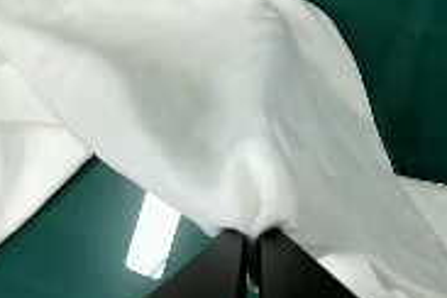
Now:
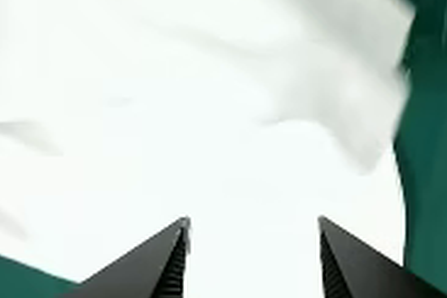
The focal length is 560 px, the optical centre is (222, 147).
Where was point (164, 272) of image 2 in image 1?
on the gripper
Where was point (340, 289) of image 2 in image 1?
on the gripper
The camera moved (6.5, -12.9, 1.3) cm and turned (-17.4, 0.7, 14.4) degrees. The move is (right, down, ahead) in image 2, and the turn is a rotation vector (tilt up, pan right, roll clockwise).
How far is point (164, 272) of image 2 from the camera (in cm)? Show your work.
Match in image 1: it moves with the camera, so can't triangulate
Depth by eye ~ 13.7 cm
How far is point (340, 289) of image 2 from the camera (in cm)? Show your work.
Match in image 1: it moves with the camera, so can't triangulate
Depth by eye ~ 13.8 cm
